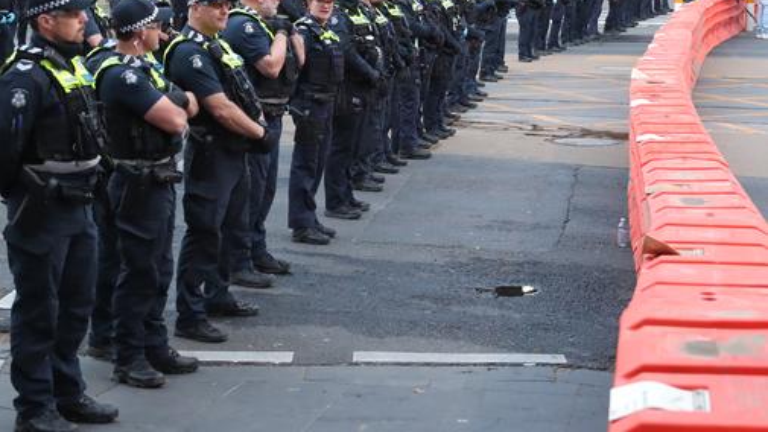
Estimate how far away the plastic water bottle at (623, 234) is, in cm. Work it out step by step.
Edges: (623, 216), (623, 248)
Physical size: about 23.3 cm
Size in pixels = 248 - 216 = 32 px
Focal length: about 1490 px
Distance = focal length * physical size / size in pixels = 1490 * 23.3 / 32 = 1084.9 cm
